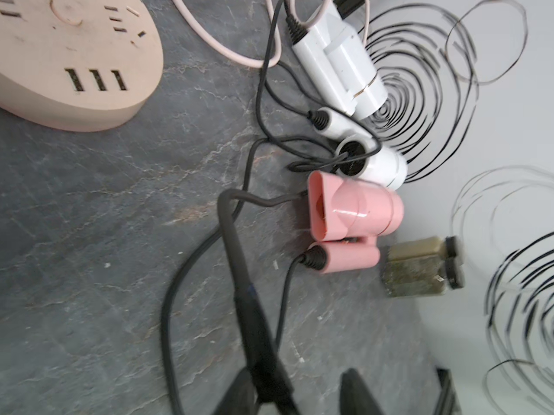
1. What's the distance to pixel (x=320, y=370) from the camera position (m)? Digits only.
0.293
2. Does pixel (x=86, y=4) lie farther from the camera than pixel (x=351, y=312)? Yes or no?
No.
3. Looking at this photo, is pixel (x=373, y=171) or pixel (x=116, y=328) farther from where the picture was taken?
pixel (x=373, y=171)
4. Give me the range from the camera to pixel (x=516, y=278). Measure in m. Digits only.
0.469
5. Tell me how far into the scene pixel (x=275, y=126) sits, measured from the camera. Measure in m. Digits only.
0.336
